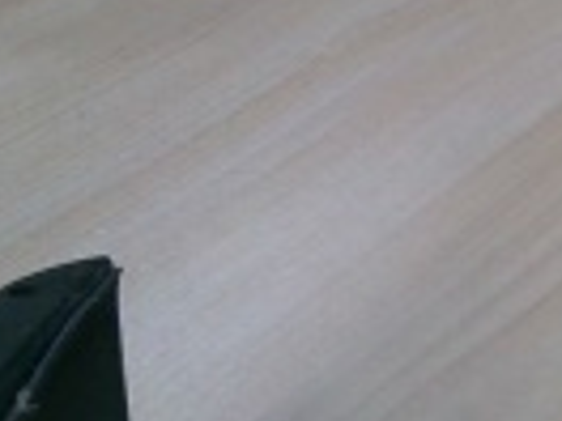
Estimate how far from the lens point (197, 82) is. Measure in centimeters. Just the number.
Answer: 18.2
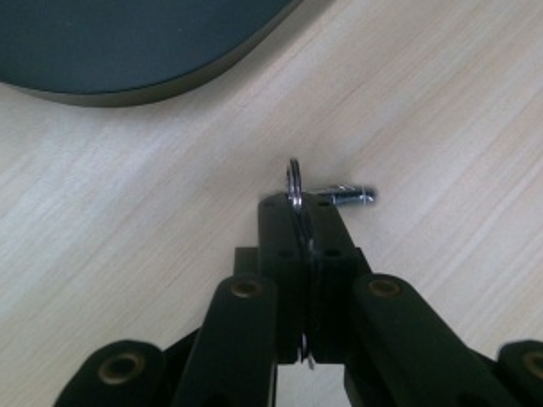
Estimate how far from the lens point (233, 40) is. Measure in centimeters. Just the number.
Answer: 14.1
